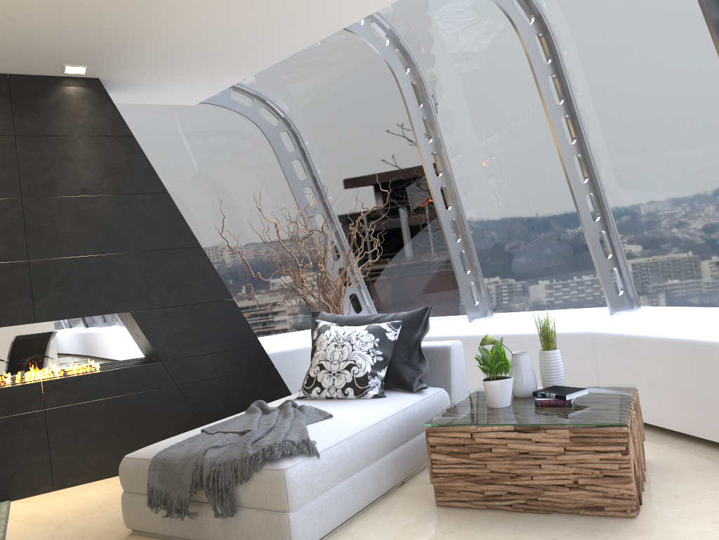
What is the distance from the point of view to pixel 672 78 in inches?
144

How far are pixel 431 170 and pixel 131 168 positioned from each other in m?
2.38

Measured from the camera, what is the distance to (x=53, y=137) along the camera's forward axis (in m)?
4.43

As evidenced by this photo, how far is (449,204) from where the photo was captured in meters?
5.41

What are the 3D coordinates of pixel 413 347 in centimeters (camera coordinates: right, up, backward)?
(35, -51, -411)

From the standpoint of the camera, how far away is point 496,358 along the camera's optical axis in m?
3.38

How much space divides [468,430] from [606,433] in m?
0.64

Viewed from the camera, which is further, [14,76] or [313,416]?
[14,76]

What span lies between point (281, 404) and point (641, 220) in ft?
9.06

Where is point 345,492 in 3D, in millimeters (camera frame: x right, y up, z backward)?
(-67, -1085, -3041)

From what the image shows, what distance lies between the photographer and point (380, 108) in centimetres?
558

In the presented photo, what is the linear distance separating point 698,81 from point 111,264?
3.99m

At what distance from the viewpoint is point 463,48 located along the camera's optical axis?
4.84 meters

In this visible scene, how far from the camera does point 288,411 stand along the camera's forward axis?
11.3 feet

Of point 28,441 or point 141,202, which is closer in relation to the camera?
point 28,441

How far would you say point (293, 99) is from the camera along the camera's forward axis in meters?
6.02

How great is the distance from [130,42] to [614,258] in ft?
12.2

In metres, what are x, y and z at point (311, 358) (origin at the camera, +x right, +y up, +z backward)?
(-0.33, -0.61, -4.25)

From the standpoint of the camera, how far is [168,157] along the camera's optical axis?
5723 mm

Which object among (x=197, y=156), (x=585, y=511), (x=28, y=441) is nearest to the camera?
(x=585, y=511)

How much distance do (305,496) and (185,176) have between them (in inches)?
150

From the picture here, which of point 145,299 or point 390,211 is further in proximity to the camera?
point 390,211

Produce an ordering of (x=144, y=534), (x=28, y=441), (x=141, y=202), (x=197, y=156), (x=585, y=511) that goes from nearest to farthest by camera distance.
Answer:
1. (x=585, y=511)
2. (x=144, y=534)
3. (x=28, y=441)
4. (x=141, y=202)
5. (x=197, y=156)
